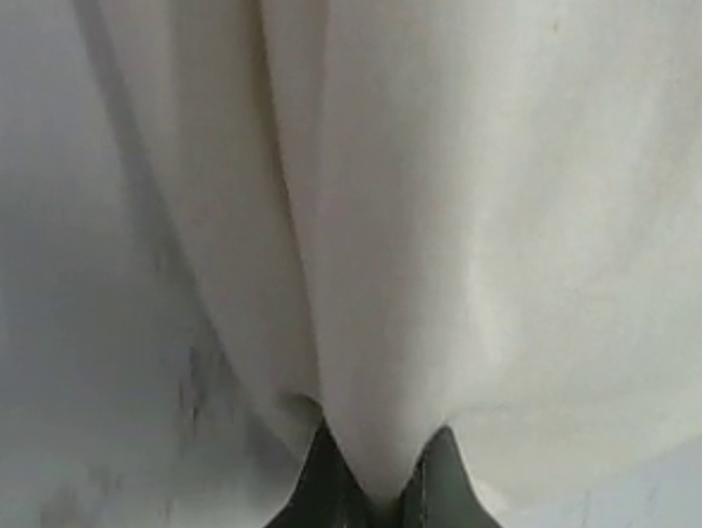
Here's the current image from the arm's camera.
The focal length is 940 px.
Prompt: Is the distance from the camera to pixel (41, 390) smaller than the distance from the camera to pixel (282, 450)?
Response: Yes

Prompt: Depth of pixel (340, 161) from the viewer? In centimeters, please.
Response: Estimated at 12.2 cm.

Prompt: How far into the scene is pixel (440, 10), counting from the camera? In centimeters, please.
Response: Roughly 12.0 cm.

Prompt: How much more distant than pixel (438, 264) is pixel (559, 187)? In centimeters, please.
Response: By about 2.4 cm.

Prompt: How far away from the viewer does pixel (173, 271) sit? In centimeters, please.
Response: Around 12.8 cm.

